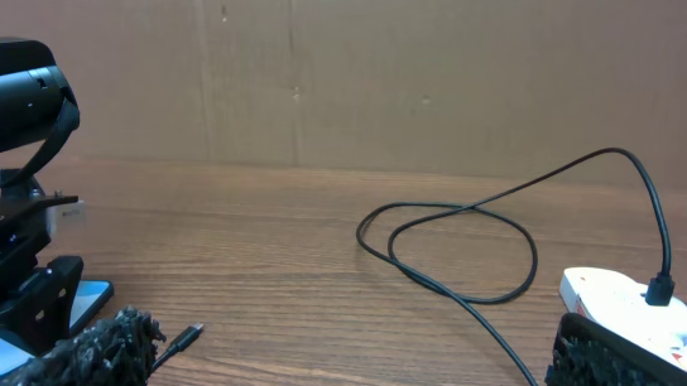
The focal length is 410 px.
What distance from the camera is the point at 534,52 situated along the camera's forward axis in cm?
52.9

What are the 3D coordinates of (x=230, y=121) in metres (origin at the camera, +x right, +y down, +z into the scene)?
(-0.176, -0.112, 0.643)

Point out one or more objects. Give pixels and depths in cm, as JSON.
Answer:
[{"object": "brown cardboard wall", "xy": [400, 57], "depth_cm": 56.1}, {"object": "strip", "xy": [620, 300], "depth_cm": 30.4}, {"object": "table", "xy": [349, 374], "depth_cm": 30.6}]

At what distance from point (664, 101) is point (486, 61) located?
244mm

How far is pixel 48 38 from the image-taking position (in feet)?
2.080

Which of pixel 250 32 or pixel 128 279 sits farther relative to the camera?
pixel 250 32

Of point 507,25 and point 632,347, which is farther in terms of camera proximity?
point 507,25

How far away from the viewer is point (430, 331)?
0.342 metres

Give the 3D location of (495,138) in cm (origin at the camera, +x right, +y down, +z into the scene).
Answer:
(22.1, -8.0, 58.6)

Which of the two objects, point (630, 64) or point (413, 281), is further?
point (630, 64)

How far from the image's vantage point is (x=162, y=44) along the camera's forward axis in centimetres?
60.9

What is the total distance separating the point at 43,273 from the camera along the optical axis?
286mm

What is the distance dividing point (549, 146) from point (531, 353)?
35.7 cm

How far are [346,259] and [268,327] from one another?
11.5cm

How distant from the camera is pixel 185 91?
0.634 m

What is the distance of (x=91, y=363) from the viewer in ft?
0.244

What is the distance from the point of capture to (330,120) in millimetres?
616

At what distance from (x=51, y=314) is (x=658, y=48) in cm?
69.9
